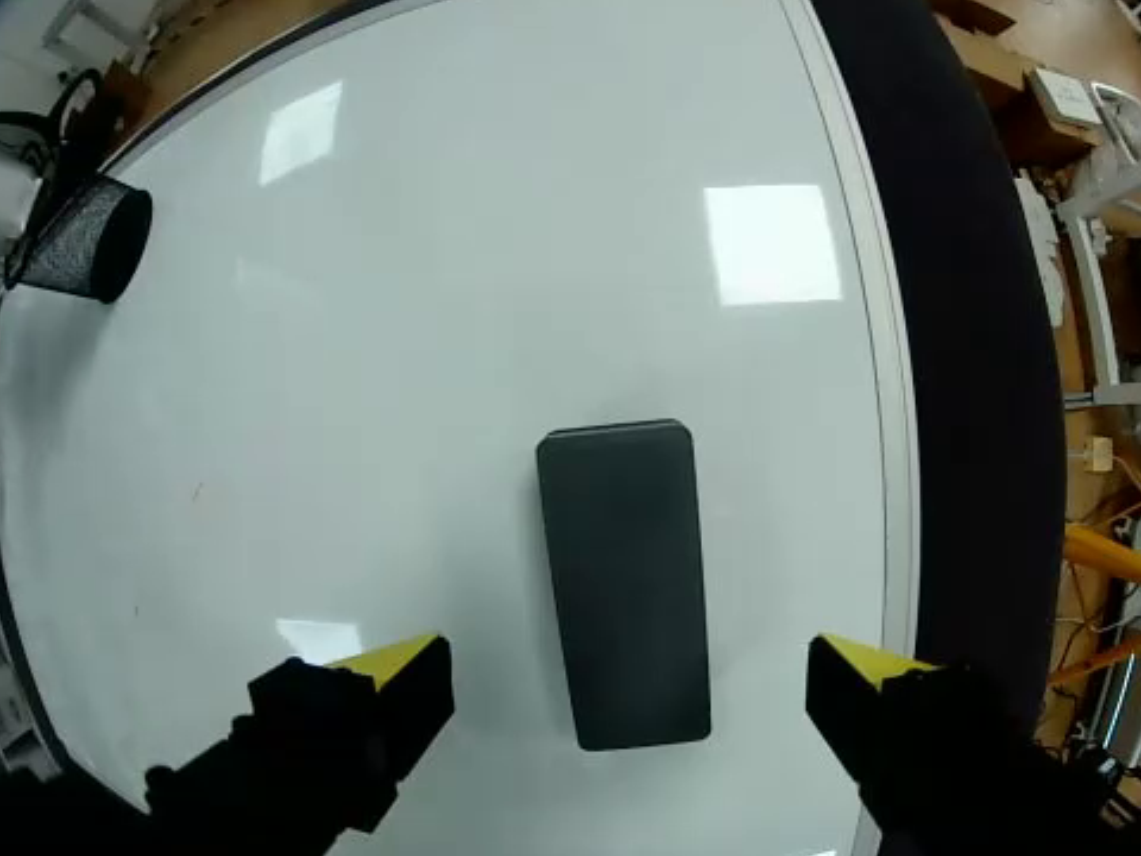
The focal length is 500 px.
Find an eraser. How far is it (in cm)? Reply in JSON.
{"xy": [626, 583], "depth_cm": 14.9}
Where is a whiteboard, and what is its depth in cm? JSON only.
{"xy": [497, 250], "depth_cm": 18.1}
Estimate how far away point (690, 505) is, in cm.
14.7
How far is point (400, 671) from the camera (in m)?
0.083
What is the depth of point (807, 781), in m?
0.191
